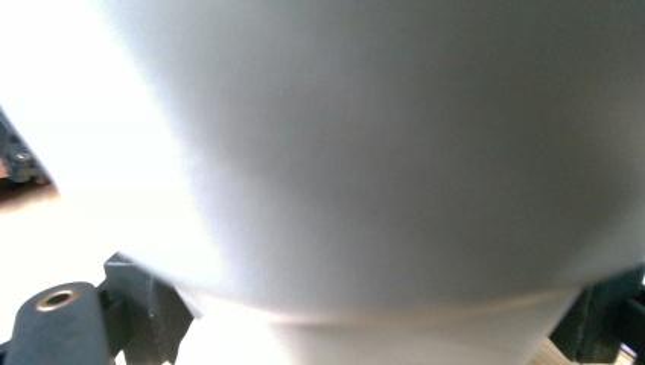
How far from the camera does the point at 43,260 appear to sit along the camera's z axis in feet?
0.731

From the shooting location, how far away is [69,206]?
0.270 meters

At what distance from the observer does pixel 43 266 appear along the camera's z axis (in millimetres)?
218
